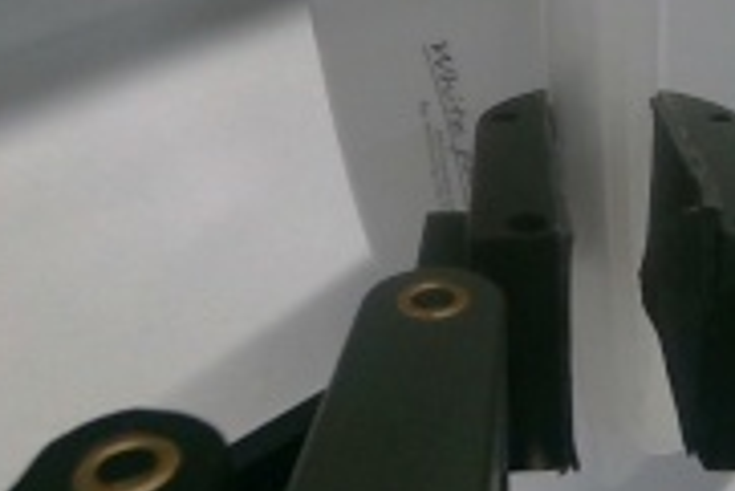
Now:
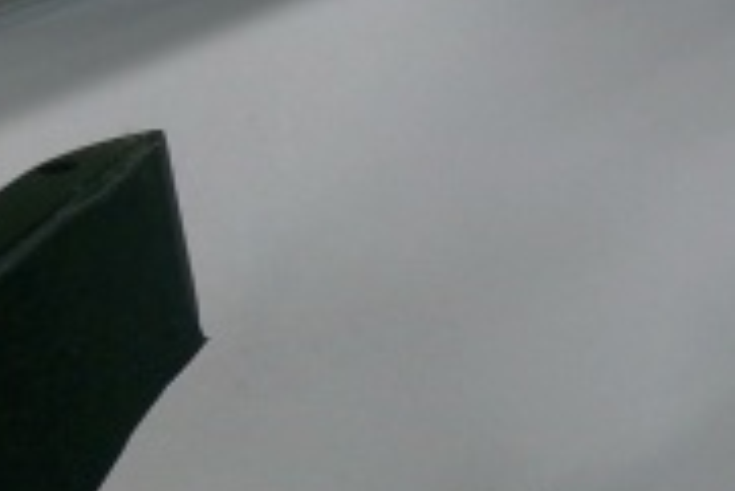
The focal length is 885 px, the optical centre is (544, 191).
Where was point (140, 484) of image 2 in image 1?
out of view
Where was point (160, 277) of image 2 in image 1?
on the gripper
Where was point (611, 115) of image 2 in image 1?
hidden
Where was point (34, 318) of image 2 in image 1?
on the gripper
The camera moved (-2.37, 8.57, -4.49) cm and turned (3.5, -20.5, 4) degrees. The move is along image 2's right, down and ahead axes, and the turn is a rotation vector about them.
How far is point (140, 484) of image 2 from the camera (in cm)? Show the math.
Match in image 1: out of view, so can't triangulate
Depth by eye ≈ 15.3 cm
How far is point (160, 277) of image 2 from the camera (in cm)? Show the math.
Match in image 1: it moves with the camera, so can't triangulate
Depth by eye ≈ 8.7 cm
